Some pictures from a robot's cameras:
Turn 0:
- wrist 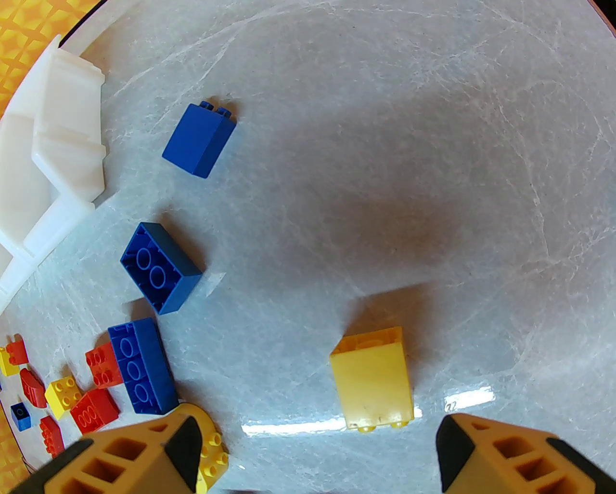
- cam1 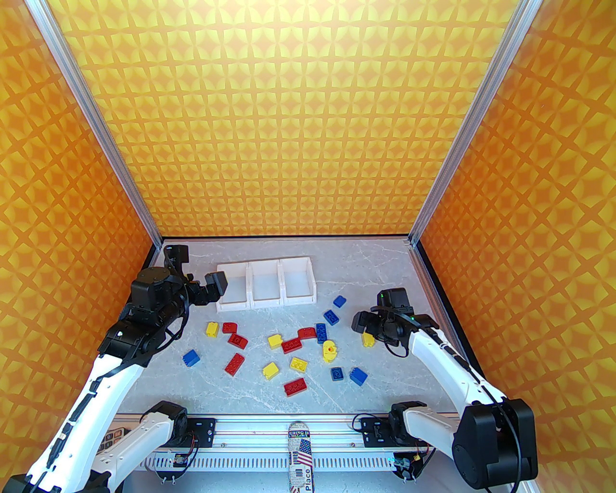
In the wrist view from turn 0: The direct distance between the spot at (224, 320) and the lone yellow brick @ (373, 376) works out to 0.096 m.
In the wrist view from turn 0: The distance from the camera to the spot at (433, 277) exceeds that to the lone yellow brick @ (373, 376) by 0.023 m.
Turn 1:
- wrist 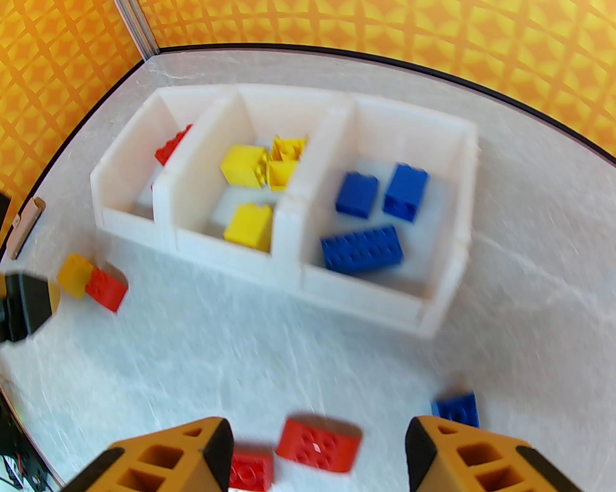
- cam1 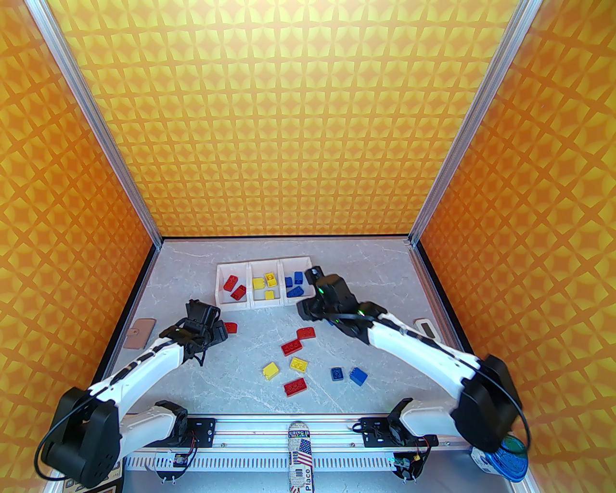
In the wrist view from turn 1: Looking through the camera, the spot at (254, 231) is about 0.267 m away.
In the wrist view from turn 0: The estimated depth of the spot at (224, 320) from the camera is 0.185 m.
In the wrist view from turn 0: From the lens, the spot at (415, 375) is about 0.156 m away.
